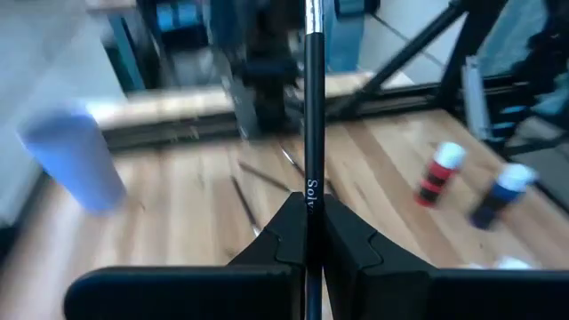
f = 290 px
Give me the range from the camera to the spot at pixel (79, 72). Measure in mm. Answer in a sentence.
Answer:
The spot at pixel (79, 72) is at a depth of 2480 millimetres.
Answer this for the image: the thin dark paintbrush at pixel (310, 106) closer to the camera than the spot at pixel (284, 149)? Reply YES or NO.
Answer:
YES
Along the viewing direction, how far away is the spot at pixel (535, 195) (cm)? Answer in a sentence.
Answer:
From the lens, the spot at pixel (535, 195) is about 42.6 centimetres away.
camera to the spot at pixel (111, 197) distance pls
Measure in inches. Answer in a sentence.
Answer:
The range from the camera to the spot at pixel (111, 197) is 15.7 inches.
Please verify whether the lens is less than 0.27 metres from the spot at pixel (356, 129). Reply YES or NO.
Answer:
NO
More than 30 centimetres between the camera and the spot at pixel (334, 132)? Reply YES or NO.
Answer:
YES
